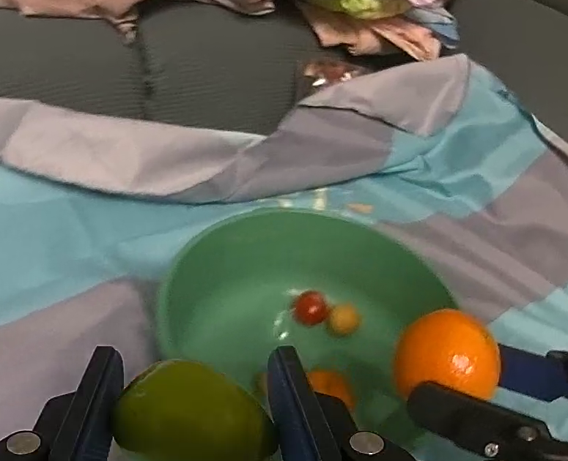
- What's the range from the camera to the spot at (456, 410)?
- 5.5 inches
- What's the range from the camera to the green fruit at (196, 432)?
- 3.5 inches
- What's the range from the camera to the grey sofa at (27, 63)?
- 16.8 inches
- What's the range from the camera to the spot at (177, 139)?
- 19.0 inches
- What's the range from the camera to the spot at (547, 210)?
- 22.5 inches
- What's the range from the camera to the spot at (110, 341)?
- 11.3 inches
